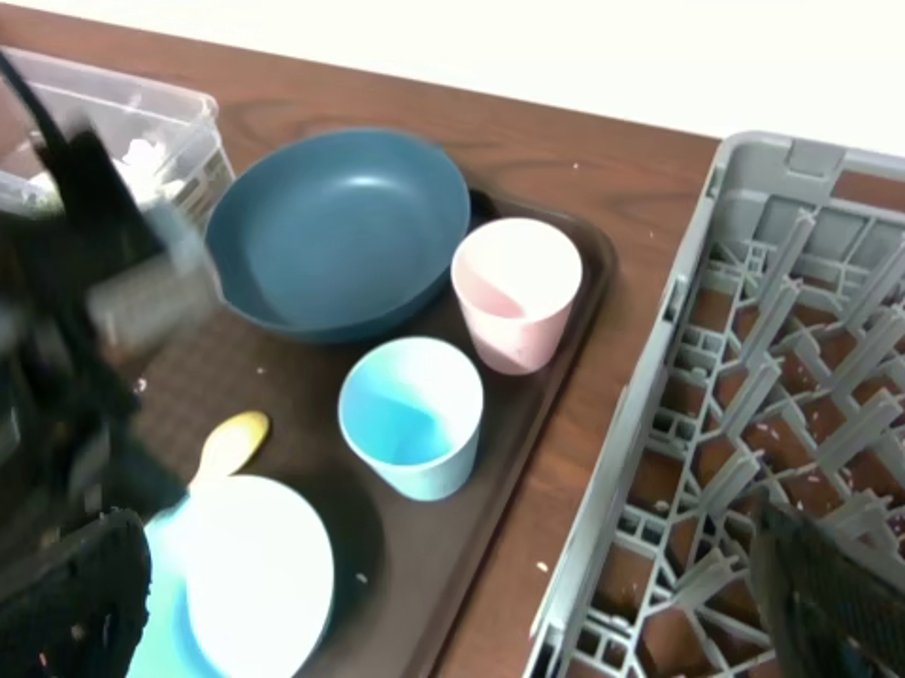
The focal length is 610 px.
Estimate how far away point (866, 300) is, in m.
0.391
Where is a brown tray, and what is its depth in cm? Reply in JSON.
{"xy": [408, 545], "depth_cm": 36.1}
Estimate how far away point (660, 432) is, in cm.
36.9
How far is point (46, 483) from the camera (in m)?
0.187
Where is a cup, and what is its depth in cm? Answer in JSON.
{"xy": [515, 264], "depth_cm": 38.8}
